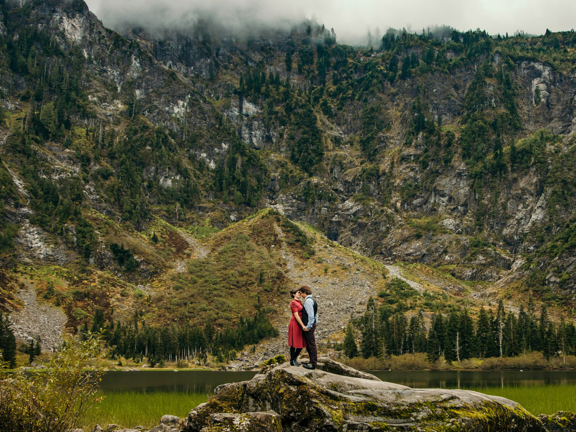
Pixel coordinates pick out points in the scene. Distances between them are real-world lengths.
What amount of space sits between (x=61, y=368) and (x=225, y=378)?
182ft

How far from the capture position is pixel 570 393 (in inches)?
1220

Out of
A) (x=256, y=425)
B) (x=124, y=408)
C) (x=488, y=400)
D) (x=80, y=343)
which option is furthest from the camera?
(x=124, y=408)

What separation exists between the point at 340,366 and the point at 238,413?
18.5ft

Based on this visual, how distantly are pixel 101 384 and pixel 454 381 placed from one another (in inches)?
1754

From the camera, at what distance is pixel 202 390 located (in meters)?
46.1

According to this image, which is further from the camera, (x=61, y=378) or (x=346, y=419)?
(x=61, y=378)

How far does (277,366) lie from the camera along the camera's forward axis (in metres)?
15.8

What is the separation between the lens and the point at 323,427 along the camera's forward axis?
546 inches

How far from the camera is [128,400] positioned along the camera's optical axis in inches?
1375

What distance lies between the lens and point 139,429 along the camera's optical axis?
919 inches

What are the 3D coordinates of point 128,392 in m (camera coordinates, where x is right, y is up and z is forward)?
(-13.61, -15.73, 41.94)

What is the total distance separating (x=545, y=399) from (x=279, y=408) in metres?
22.8

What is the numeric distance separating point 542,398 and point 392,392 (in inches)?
794

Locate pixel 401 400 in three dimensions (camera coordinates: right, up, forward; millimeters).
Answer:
(3944, -6418, 15011)

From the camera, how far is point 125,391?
45565 millimetres

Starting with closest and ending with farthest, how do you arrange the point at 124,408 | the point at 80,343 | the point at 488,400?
the point at 488,400
the point at 80,343
the point at 124,408

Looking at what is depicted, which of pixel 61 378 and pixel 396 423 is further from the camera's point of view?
pixel 61 378

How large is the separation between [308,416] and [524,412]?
9.17 metres

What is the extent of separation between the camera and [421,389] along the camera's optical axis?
16.2m

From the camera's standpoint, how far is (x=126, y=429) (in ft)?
75.3

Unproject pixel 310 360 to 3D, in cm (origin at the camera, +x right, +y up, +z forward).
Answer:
(97, -565, 1739)
